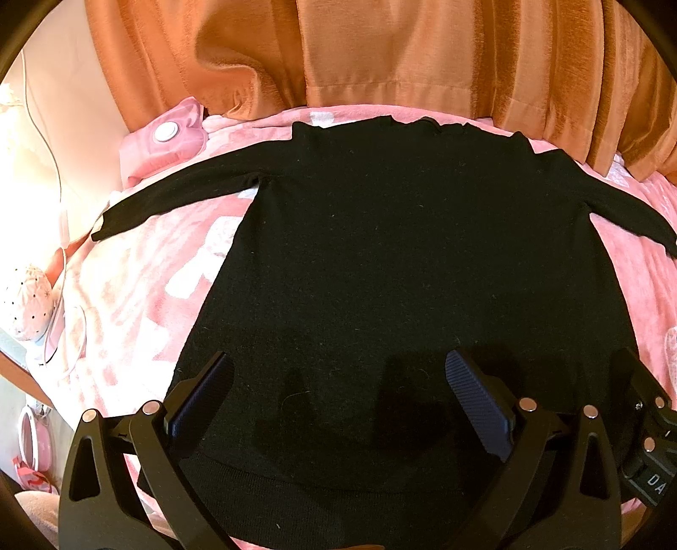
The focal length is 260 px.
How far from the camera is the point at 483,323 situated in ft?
0.559

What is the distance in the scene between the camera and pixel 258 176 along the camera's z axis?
1.036 feet

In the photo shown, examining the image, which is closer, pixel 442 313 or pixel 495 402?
pixel 495 402

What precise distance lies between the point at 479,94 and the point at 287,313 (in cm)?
48.0

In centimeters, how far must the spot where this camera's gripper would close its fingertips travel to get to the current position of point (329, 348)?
4.8

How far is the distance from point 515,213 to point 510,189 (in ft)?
0.143

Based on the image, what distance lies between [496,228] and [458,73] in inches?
11.92

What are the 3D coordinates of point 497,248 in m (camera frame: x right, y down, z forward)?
(0.142, -0.026, 0.199)

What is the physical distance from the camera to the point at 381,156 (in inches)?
12.02

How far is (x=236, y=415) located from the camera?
6.04 inches

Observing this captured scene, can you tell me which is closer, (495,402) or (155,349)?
(495,402)

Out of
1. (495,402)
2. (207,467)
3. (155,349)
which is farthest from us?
(155,349)

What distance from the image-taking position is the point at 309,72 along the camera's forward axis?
34.8cm

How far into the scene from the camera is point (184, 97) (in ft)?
1.280

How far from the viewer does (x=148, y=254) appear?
26.4cm

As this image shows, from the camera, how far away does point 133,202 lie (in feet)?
1.167

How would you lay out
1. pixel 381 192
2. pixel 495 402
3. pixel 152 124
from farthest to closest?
pixel 152 124 > pixel 381 192 > pixel 495 402

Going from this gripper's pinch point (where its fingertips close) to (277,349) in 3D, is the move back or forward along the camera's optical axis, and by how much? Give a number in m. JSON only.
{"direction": "forward", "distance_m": 0.049}

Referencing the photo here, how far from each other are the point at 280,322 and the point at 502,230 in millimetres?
217

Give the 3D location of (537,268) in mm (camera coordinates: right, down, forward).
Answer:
(176, -8, 180)

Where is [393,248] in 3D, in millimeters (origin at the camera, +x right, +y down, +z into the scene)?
(47, -25, 218)

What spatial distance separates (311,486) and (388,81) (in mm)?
538

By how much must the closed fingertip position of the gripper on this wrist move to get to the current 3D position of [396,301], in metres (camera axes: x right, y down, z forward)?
(0.044, -0.016, 0.060)

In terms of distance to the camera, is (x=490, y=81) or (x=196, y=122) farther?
(x=196, y=122)

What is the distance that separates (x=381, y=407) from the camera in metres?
0.150

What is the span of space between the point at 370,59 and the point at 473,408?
1.570ft

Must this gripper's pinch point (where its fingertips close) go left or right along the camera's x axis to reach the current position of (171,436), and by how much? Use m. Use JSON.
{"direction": "left", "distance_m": 0.053}
